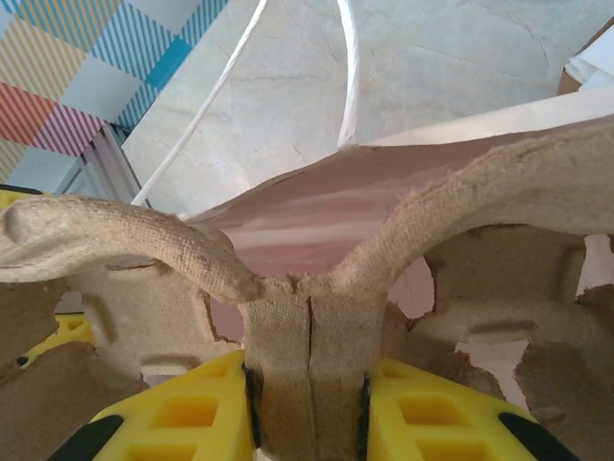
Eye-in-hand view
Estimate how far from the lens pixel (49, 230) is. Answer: 0.074 m
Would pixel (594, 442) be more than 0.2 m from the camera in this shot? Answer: no
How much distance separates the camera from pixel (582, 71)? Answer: 0.239 m
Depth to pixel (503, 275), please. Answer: 0.101 m
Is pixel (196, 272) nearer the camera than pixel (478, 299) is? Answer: yes
